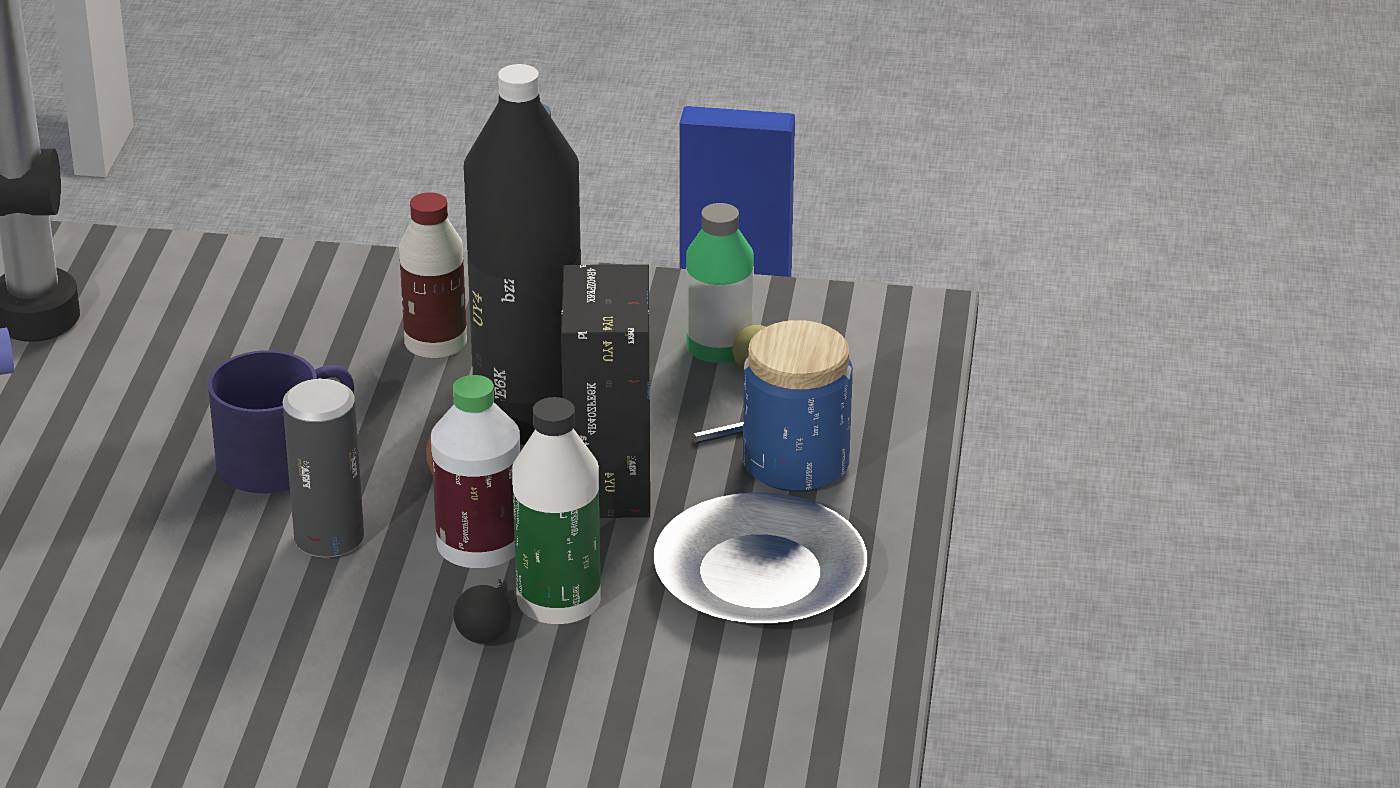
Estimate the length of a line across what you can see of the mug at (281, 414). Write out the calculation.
True size ≈ 11.3 cm
Edge pixels: (281, 351), (281, 491)
Apparent size = 491 - 351 = 140 px
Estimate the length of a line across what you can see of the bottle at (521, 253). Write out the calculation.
True size ≈ 8.7 cm
Edge pixels: (467, 255), (580, 252)
Apparent size = √((580 - 467)² + (255 - 252)²) = 113 px
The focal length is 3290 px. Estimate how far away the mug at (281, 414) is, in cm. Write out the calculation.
Depth = focal length · true size / apparent size = 3290 · 11.3 / 140 = 265.6 cm
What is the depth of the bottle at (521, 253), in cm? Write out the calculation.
Depth = focal length · true size / apparent size = 3290 · 8.7 / 113 = 253.3 cm
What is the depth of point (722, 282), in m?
2.657
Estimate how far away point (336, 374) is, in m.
2.577
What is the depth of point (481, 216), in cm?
249.8
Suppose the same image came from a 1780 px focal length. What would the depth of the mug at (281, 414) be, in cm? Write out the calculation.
Depth = focal length · true size / apparent size = 1780 · 11.3 / 140 = 143.7 cm
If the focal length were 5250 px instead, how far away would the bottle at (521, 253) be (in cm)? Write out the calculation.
Depth = focal length · true size / apparent size = 5250 · 8.7 / 113 = 404.2 cm
